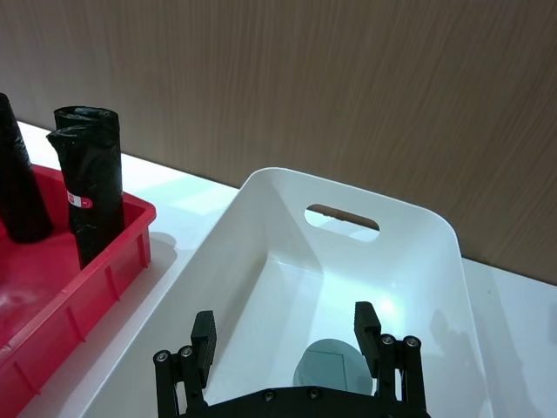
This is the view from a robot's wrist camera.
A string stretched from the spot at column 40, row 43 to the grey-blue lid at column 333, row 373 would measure 21.7 inches.
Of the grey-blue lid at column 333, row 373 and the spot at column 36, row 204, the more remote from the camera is the spot at column 36, row 204.
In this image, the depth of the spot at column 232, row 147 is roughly 18.5 inches.
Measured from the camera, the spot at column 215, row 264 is 11.2 inches away.
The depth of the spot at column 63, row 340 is 10.7 inches.
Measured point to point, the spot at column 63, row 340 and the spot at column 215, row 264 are 5.3 inches apart.
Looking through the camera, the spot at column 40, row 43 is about 18.4 inches away.
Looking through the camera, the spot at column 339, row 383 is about 8.7 inches away.
